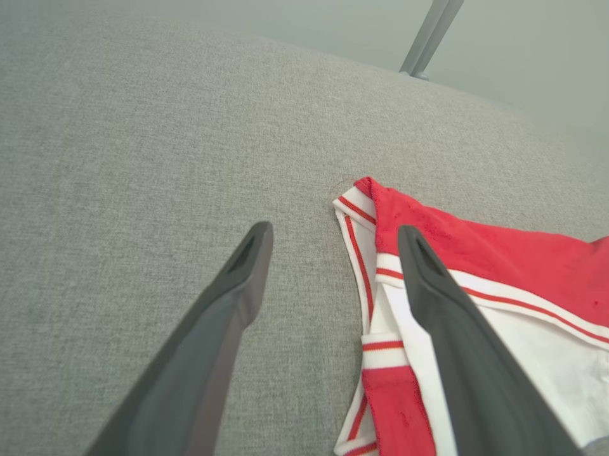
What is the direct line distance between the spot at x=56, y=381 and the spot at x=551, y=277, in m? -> Best guess: 0.286 m.
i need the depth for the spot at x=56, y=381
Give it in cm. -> It's roughly 13.1 cm from the lens.
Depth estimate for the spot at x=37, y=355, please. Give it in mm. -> Its depth is about 133 mm.
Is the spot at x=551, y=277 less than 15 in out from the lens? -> yep
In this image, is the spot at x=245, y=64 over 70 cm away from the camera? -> nope
